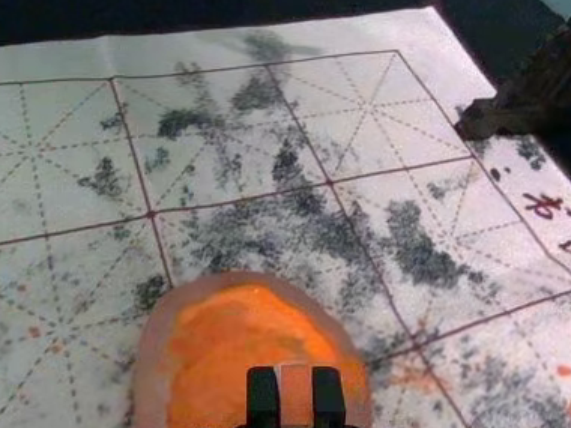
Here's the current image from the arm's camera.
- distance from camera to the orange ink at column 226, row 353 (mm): 240
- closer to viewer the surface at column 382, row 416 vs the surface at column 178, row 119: surface at column 382, row 416
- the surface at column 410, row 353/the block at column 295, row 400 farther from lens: surface at column 410, row 353
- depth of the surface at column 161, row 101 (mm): 335
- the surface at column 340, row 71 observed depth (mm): 382
